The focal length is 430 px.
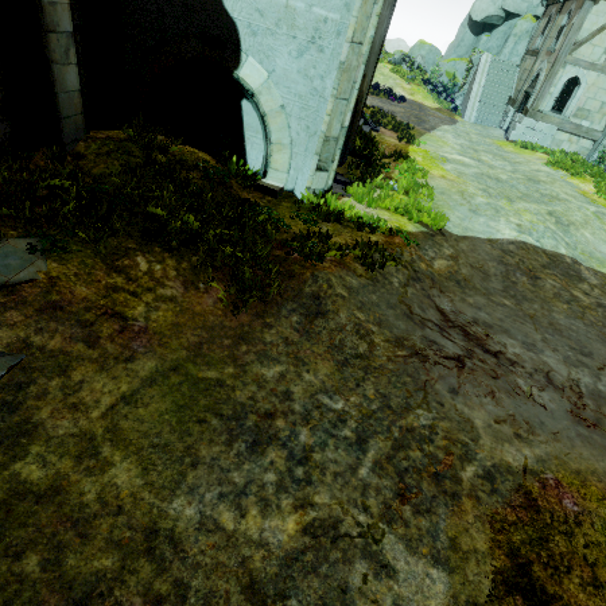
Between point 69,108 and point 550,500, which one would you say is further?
point 69,108

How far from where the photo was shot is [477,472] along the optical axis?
186 inches

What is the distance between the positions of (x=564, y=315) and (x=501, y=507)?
531 cm

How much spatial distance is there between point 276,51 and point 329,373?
5888 millimetres

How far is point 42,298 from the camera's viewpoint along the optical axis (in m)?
4.94

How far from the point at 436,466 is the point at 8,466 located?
13.4ft

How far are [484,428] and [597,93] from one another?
80.8 ft

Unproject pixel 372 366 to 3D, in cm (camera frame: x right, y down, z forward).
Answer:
(92, 85, 572)

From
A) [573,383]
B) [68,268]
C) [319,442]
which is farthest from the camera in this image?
[573,383]

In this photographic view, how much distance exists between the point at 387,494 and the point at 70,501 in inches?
112

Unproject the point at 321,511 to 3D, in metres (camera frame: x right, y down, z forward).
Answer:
(0.17, 1.91, 3.98)

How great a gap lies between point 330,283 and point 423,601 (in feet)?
13.3

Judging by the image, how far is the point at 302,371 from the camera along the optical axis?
5366 millimetres

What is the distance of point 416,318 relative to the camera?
680 centimetres

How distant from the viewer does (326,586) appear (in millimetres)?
3484

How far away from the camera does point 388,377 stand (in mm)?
5627

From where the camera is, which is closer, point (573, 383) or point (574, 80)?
point (573, 383)

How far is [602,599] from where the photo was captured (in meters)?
3.90

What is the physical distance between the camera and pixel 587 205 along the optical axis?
1470cm

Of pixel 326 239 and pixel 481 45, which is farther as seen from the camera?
pixel 481 45

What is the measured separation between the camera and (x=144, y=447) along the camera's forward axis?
164 inches

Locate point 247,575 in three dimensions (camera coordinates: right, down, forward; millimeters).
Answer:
(-448, 2192, 3508)

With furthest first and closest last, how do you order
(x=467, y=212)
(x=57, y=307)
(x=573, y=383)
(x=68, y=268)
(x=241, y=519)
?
(x=467, y=212) > (x=573, y=383) > (x=68, y=268) > (x=57, y=307) > (x=241, y=519)
